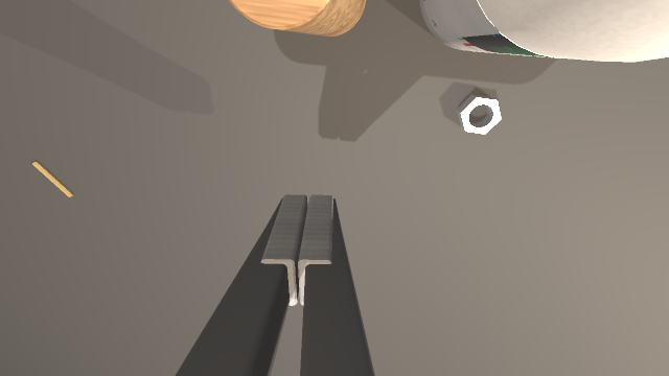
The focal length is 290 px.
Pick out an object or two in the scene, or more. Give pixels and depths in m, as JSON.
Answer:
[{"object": "nut", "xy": [486, 121], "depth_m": 0.137}]

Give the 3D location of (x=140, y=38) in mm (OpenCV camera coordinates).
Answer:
(-102, -79, 151)

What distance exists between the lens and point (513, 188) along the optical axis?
0.507ft

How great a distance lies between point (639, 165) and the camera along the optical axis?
13.9cm

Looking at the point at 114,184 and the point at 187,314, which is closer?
the point at 114,184

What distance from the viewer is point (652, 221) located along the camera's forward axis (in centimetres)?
15.0

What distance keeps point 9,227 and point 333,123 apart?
28.9 centimetres

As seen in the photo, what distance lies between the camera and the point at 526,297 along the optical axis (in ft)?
0.606

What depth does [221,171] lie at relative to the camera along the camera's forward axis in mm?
180

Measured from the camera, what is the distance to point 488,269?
180 mm

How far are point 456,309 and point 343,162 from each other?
132 millimetres

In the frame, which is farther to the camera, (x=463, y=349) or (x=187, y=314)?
(x=187, y=314)

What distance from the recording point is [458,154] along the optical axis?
15.1 cm

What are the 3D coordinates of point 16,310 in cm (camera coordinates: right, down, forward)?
(-32.9, 12.7, 29.6)

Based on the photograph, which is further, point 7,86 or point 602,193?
point 7,86

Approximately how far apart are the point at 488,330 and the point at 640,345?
0.092 meters

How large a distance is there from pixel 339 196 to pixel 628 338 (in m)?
0.211

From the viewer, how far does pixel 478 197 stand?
0.525 feet
